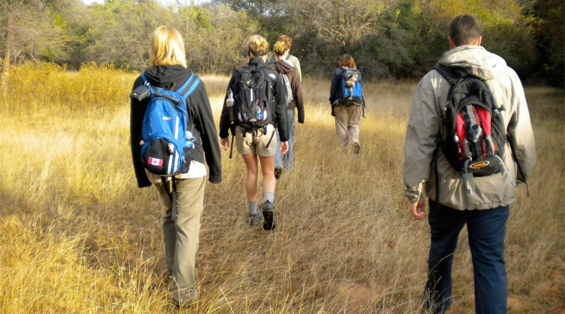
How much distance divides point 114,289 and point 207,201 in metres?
2.05

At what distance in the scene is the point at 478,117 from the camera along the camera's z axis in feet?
8.11

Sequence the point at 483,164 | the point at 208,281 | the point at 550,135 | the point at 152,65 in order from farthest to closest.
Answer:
the point at 550,135 > the point at 208,281 > the point at 152,65 > the point at 483,164

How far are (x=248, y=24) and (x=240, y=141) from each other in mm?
29493

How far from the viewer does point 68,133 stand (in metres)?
7.99

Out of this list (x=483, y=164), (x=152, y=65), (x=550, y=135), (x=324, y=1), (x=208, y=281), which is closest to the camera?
(x=483, y=164)

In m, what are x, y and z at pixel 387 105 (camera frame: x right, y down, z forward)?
(3.41, -1.69, 14.86)

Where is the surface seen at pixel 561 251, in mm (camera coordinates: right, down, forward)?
(2665, 902, 4355)

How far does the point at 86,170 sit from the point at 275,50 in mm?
2809

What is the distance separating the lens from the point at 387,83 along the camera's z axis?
26.8 metres

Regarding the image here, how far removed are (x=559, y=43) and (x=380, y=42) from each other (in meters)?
11.1

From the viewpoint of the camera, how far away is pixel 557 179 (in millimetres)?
6355

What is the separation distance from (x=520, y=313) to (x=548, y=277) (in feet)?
2.47

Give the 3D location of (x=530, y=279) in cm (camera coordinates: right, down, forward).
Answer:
(209, 103, 383)

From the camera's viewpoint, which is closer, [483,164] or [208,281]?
[483,164]

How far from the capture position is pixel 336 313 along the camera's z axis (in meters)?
3.07

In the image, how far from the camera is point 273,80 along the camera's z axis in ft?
14.1

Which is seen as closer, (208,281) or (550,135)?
(208,281)

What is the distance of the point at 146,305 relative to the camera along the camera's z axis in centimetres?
270

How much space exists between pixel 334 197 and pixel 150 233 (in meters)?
2.19

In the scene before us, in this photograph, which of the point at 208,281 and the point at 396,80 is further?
the point at 396,80

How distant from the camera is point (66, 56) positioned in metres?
35.0

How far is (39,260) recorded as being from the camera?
3098 millimetres
